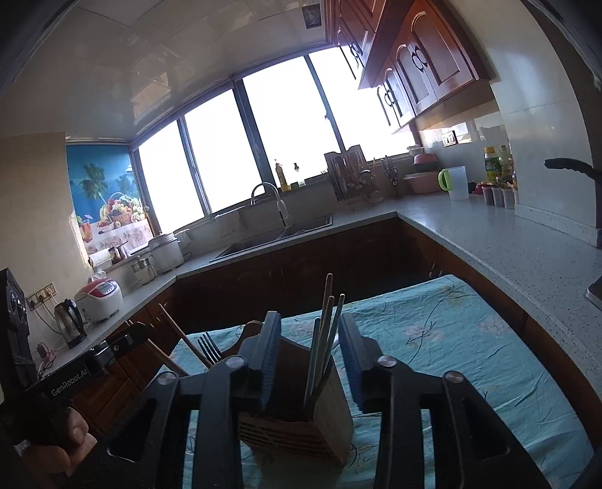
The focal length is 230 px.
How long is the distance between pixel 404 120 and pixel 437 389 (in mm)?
1497

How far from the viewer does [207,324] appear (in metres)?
1.465

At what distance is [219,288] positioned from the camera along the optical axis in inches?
53.73

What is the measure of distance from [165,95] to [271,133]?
3.535ft

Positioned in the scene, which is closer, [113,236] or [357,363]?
[357,363]

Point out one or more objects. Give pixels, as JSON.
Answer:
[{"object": "fork", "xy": [209, 345]}]

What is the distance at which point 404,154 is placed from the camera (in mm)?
1583

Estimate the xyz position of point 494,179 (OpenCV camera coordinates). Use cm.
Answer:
(85.7, -35.8, 74.6)

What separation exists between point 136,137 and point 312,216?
2.156 m

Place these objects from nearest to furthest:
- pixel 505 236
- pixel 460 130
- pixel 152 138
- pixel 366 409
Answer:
pixel 366 409
pixel 505 236
pixel 460 130
pixel 152 138

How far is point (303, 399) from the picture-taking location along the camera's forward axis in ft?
0.629

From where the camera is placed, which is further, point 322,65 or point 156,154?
point 156,154

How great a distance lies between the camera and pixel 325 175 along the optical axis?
1.729 meters

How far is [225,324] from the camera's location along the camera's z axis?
4.748 ft

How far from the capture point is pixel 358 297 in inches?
50.19

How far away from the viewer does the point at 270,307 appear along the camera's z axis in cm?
136.4

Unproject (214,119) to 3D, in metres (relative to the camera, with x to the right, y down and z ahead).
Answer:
(-0.835, -1.268, 1.733)

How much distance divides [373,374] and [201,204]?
2.206 m
